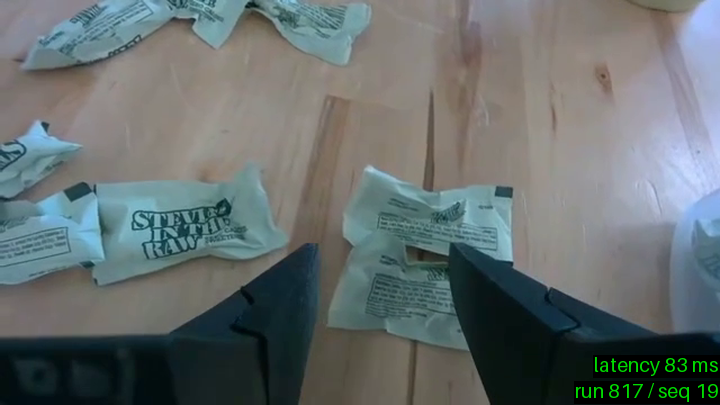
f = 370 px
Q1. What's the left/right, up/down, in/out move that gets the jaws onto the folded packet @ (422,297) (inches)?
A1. right: 0.4 inches, then down: 0.4 inches, then back: 0.1 inches

